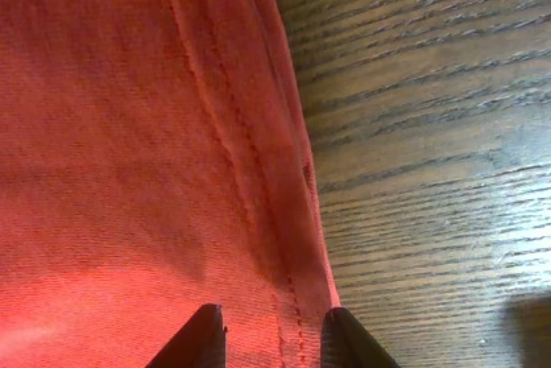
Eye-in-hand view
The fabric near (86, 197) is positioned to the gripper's left.
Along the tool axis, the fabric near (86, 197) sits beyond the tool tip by 2 centimetres.
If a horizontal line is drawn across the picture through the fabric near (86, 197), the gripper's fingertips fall below it.
